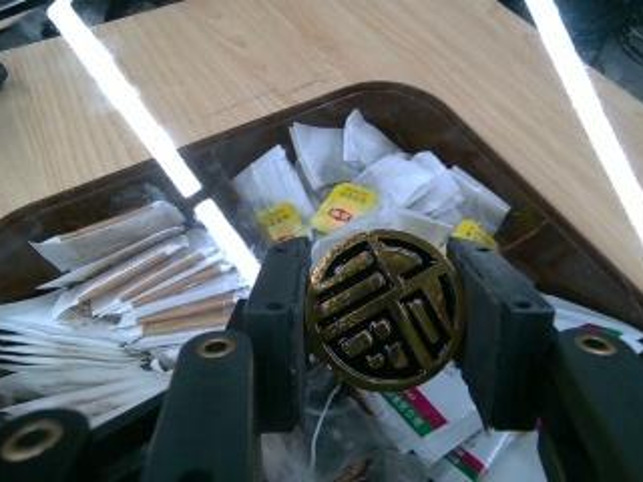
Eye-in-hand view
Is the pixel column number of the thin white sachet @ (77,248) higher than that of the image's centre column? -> No
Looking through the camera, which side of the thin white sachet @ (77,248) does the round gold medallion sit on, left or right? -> Right
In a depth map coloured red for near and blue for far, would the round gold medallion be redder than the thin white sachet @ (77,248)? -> Yes
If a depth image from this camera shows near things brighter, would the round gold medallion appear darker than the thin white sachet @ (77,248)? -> No
